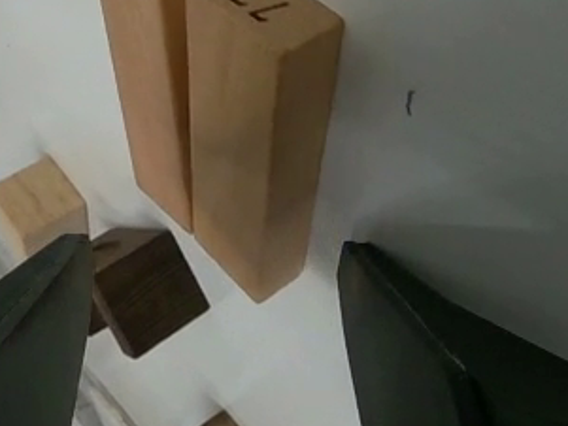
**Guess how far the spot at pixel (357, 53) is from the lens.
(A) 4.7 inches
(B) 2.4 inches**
A

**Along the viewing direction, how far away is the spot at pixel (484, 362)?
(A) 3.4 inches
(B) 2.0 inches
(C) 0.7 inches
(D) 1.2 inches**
A

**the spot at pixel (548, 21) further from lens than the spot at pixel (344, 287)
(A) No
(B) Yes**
A

